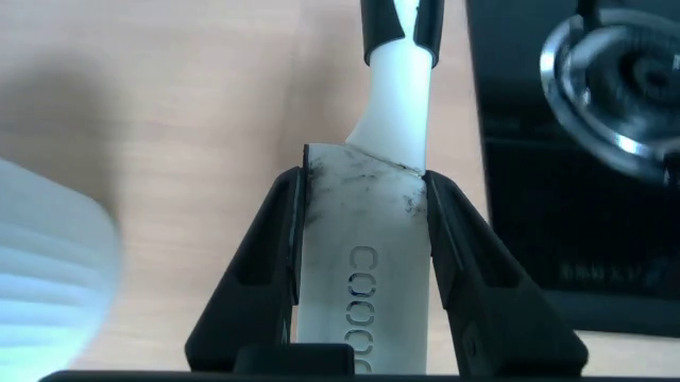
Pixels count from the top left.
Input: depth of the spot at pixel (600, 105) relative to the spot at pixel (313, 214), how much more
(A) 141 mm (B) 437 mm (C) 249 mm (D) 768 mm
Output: C
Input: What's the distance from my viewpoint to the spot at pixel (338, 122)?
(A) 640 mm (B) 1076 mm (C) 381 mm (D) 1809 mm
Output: C
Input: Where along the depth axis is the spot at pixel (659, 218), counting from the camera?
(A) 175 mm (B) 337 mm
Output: B
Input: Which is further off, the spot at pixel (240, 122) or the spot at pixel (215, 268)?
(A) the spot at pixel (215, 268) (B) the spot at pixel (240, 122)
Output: B
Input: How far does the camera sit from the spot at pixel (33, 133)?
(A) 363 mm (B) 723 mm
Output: A
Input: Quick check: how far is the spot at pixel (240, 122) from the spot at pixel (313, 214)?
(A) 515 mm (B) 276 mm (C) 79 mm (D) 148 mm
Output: B
